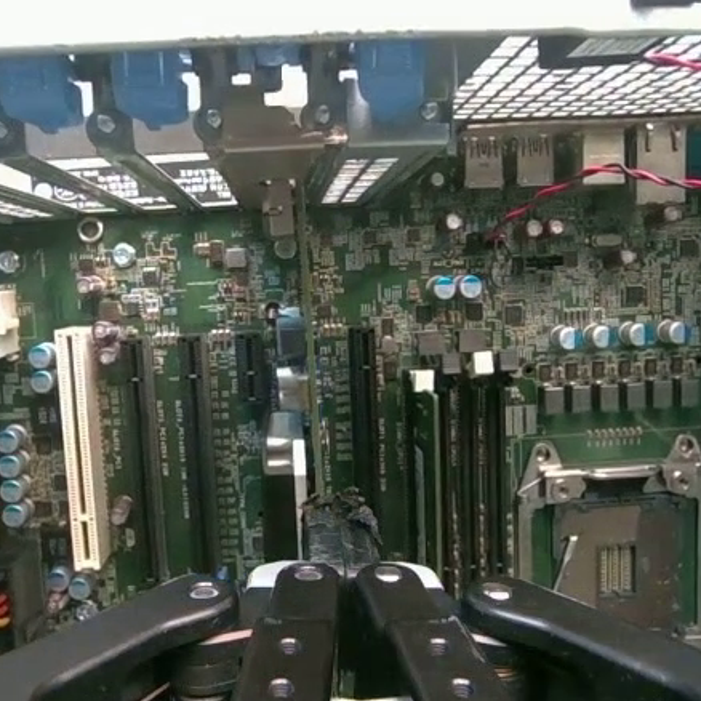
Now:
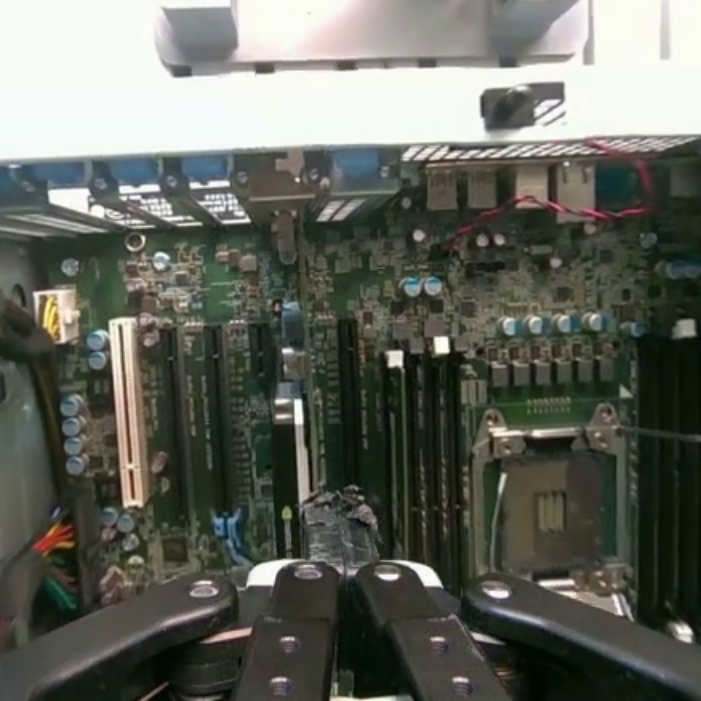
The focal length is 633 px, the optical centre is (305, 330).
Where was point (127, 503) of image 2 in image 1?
[79, 564]
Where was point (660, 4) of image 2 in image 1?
out of view
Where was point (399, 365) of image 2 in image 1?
[429, 389]
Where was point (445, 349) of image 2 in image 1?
[488, 368]
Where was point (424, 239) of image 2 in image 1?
[460, 227]
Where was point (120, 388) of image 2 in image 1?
[70, 416]
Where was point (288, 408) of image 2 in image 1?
[286, 450]
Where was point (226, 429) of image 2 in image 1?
[207, 468]
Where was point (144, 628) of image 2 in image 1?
on the gripper
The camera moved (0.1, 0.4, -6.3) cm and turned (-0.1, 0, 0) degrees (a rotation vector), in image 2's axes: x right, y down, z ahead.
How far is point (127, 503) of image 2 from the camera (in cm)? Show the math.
In image 1: (79, 564)
Lens distortion: small
Corrected for the turn = (79, 564) rotated by (0.1, 0, 0) degrees = (79, 563)
Disparity in y = 563 - 503 = 60 px
Pixels from centre = 563 - 330 = 233 px
Depth = (focal length · move down - pixels from centre · move ahead) / disparity = (633 · 0.4 - 233 · (-6.3)) / 60 = (253.2 - (-1467.9)) / 60 = 1721.1 / 60 = 28.7 cm
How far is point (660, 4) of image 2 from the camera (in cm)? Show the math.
In image 1: out of view, so can't triangulate
Depth by eye ≈ 30.8 cm
